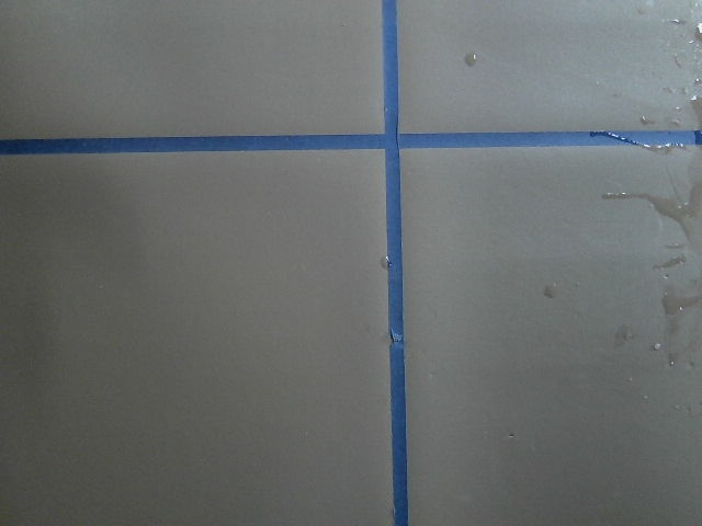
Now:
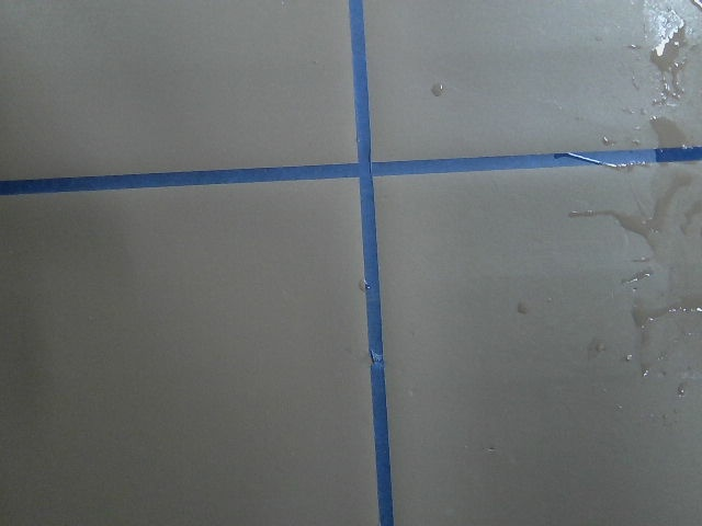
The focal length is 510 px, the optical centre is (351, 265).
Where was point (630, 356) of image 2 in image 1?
[658, 345]
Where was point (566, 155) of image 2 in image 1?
[602, 133]
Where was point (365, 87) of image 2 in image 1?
[395, 53]
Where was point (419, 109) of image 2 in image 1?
[451, 79]
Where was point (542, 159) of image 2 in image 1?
[577, 137]
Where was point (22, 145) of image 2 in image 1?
[32, 102]
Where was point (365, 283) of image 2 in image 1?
[388, 260]
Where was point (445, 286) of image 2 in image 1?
[471, 266]
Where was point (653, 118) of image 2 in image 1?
[693, 99]
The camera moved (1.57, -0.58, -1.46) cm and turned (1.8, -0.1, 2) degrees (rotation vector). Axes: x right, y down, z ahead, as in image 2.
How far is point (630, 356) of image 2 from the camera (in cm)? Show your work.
Match in image 1: (658, 345)
Lens distortion: small
With the camera's turn undone = (658, 345) rotated by (-1.8, 0.1, -2) degrees = (664, 351)
Parallax in x = 664 - 630 = 34 px
Pixels from centre = 664 - 351 = 313 px
Depth = (focal length * move right - pixels from centre * move ahead) / parallax = (510 * 1.57 - 313 * (-1.46)) / 34 = (800.7 - (-456.98)) / 34 = 1257.68 / 34 = 37.0 cm
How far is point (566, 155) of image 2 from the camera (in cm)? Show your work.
Match in image 1: (602, 133)
Lens distortion: small
With the camera's turn undone = (602, 133) rotated by (-1.8, 0.1, -2) degrees = (597, 141)
Parallax in x = 597 - 566 = 31 px
Pixels from centre = 597 - 351 = 246 px
Depth = (focal length * move right - pixels from centre * move ahead) / parallax = (510 * 1.57 - 246 * (-1.46)) / 31 = (800.7 - (-359.16)) / 31 = 1159.86 / 31 = 37.4 cm
